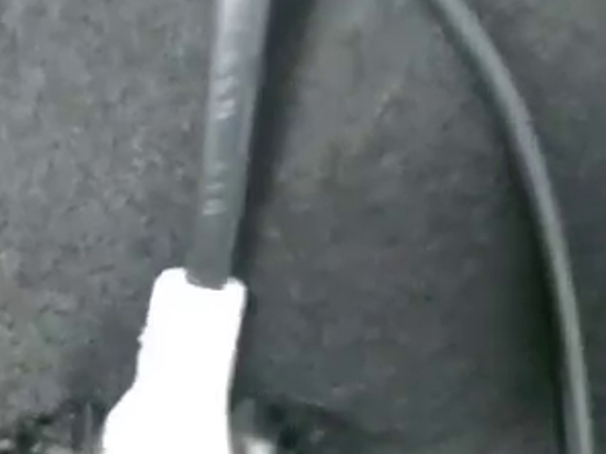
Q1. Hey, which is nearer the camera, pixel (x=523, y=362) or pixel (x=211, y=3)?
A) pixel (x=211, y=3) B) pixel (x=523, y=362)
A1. A

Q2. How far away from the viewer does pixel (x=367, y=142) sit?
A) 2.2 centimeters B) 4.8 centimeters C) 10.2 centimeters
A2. C

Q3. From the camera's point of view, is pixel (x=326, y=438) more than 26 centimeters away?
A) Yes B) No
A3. B

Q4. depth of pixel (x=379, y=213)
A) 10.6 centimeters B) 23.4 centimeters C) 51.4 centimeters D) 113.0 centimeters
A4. A

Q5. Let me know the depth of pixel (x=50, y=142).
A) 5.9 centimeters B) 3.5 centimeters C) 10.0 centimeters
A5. C

